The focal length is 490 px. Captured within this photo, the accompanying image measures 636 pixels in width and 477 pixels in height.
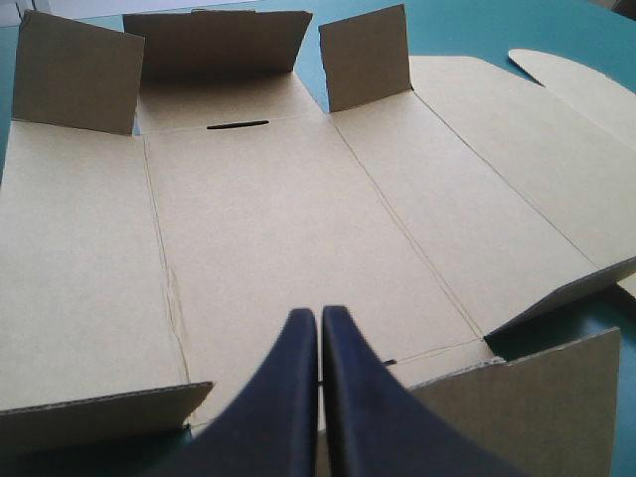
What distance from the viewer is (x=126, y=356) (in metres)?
0.29

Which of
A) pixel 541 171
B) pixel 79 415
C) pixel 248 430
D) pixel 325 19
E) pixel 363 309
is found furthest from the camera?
pixel 325 19

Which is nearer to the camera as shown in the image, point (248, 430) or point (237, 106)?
point (248, 430)

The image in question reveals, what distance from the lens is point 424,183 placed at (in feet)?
1.43

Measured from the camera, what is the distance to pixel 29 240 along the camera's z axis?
1.139 ft

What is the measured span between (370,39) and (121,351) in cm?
38.3

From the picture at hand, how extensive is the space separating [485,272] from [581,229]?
0.11 meters

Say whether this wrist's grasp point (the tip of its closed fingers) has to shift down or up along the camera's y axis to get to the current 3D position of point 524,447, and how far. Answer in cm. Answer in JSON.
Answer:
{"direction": "down", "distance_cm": 6.5}

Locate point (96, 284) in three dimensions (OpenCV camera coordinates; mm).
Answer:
(-142, 46, 324)

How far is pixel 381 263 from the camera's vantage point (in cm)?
35.6

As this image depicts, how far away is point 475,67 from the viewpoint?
62.9 centimetres

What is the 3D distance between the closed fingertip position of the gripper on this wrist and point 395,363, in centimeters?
19.4

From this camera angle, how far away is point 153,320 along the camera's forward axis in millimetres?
306

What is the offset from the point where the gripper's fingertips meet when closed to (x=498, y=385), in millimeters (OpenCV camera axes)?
(70, 35, 73)

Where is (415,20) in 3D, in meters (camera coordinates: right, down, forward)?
(0.153, -0.291, 0.743)

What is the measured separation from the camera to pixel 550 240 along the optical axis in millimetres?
390

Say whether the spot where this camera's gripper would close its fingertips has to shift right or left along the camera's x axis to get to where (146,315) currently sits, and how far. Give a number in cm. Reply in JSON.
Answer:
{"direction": "left", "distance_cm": 10.6}

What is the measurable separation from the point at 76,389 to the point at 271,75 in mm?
404

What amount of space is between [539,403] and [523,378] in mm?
17

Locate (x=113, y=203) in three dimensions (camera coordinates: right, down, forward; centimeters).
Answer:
(-15.6, -0.8, 38.5)

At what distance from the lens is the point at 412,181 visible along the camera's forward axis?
435 mm

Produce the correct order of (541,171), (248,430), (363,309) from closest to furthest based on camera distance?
(248,430) < (363,309) < (541,171)

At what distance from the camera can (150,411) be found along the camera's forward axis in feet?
0.69

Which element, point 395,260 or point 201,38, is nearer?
point 395,260

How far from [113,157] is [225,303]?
0.19 meters

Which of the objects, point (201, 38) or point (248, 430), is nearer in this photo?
point (248, 430)

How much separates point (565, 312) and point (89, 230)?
34.0cm
